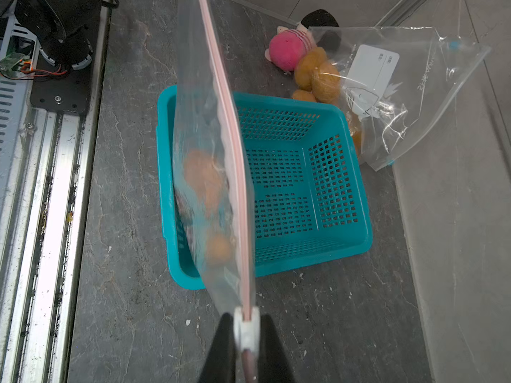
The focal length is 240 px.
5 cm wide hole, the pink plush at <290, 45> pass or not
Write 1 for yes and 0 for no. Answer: 0
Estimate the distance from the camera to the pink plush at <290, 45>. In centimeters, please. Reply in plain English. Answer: The pink plush at <290, 45> sits 52.1 cm from the camera.
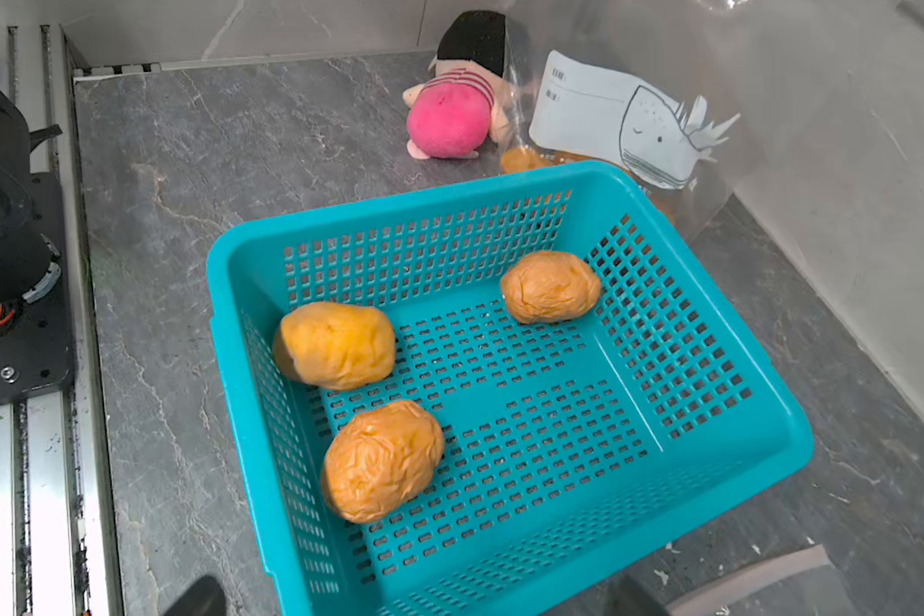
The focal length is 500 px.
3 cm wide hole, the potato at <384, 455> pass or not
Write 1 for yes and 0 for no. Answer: 0
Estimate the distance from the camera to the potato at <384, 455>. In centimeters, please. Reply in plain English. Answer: The potato at <384, 455> sits 32.1 cm from the camera.
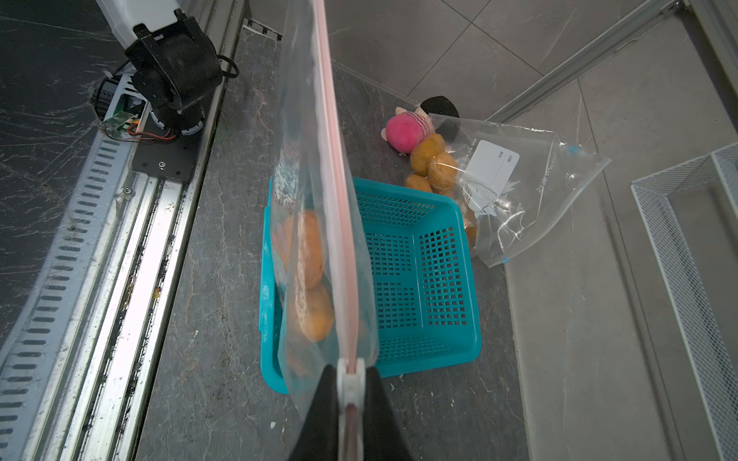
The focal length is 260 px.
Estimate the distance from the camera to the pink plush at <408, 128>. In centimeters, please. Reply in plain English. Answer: The pink plush at <408, 128> sits 54.5 cm from the camera.
